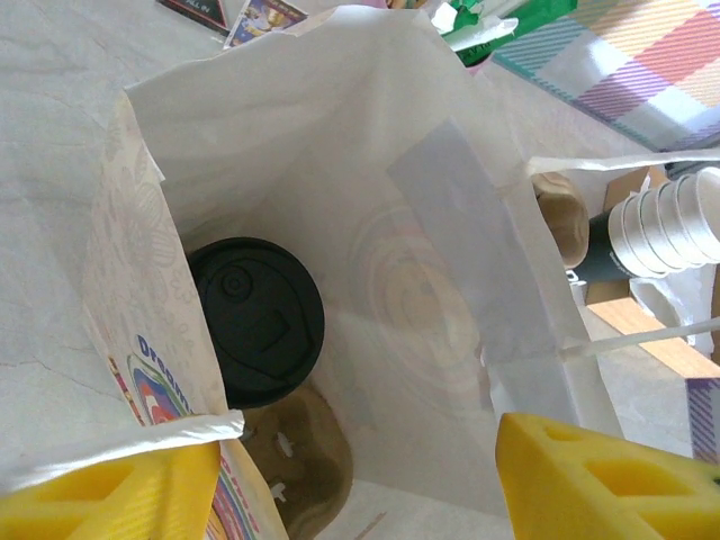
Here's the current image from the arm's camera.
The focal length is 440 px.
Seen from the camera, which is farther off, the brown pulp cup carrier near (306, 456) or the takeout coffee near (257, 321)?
brown pulp cup carrier

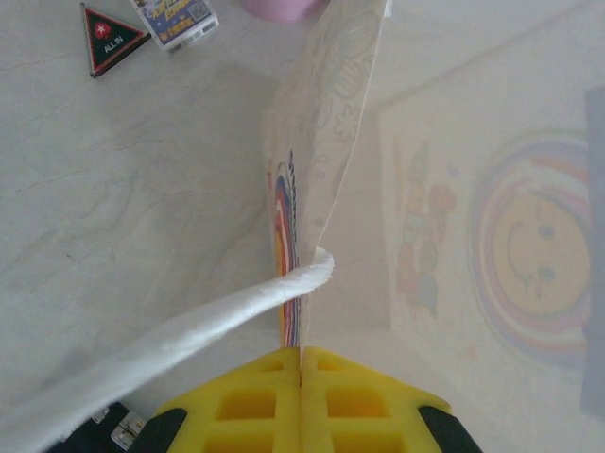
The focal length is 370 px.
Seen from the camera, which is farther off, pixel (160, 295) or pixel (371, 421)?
pixel (160, 295)

